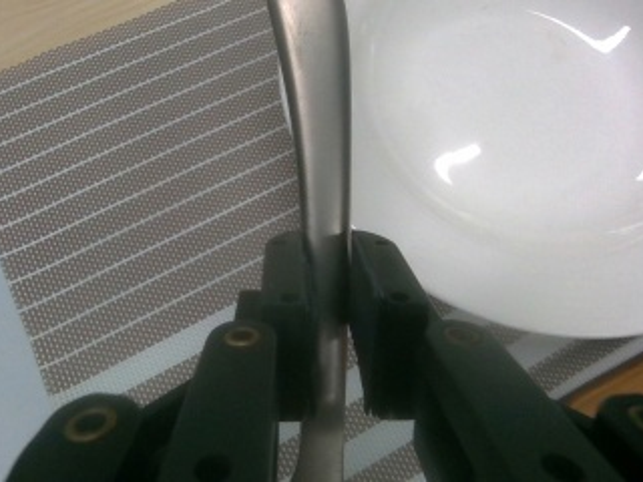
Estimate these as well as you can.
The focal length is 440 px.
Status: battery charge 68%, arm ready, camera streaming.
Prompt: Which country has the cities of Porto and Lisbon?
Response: Porto and Lisbon are both in Portugal.

Prompt: Is pixel (471, 39) or is pixel (213, 442) the farther one from the camera?
Response: pixel (471, 39)

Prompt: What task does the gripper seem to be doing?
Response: Handling a metal utensil beside a dish

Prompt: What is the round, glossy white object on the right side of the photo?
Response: It is a white dish, such as a plate.

Prompt: Between the plate at (541, 151) and the spot at (320, 151), which is nearer the lens?
Response: spot at (320, 151)

Prompt: I want to know how far pixel (515, 139) is from the camera. Use mm. Number only.
Response: 203

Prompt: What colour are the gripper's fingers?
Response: Black or very dark

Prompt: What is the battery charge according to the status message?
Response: 68%

